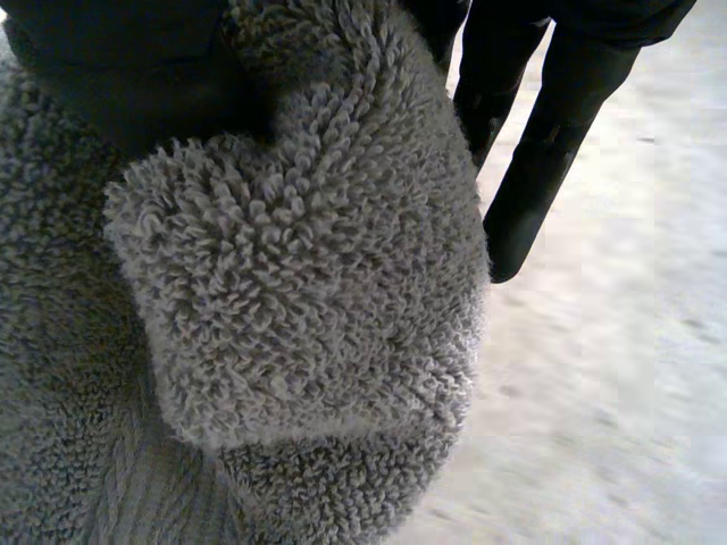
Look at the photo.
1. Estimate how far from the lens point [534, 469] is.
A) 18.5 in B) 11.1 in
A
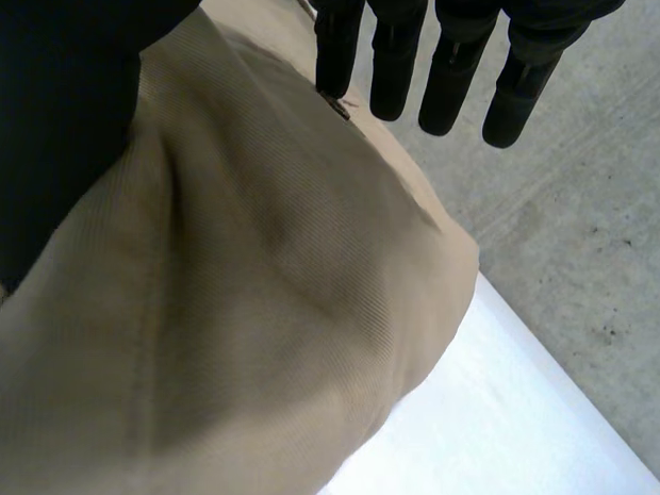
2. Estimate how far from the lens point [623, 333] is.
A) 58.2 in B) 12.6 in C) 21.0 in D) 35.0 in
C
